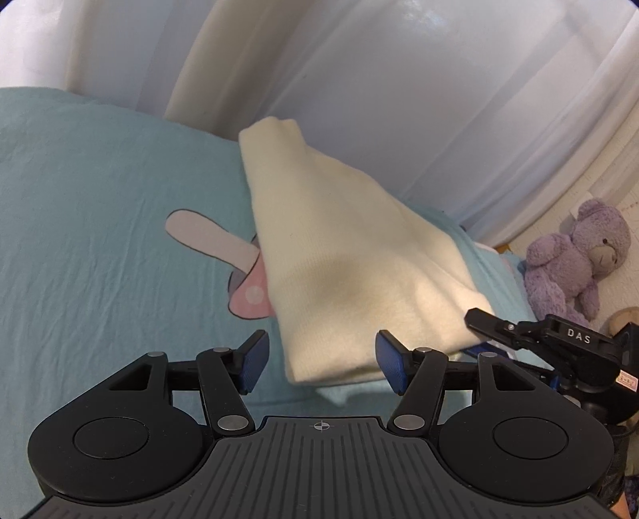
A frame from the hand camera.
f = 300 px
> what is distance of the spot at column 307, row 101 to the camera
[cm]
Approx. 39.8 centimetres.
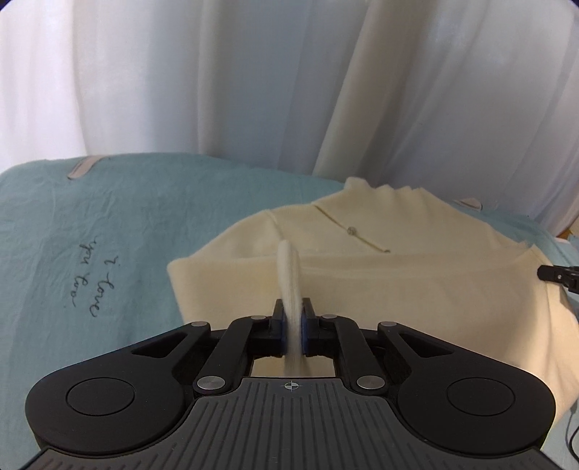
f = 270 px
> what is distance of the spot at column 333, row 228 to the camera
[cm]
Approx. 26.7 centimetres.
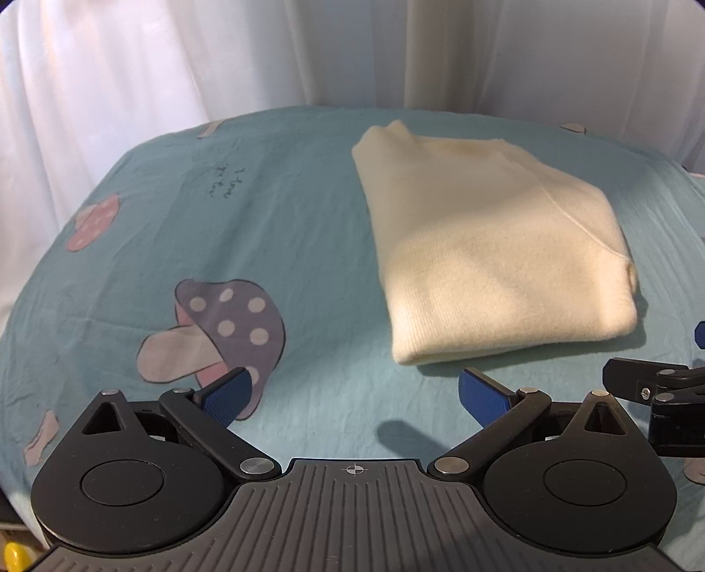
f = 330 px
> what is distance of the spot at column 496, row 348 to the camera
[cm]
Approx. 19.1 centimetres.
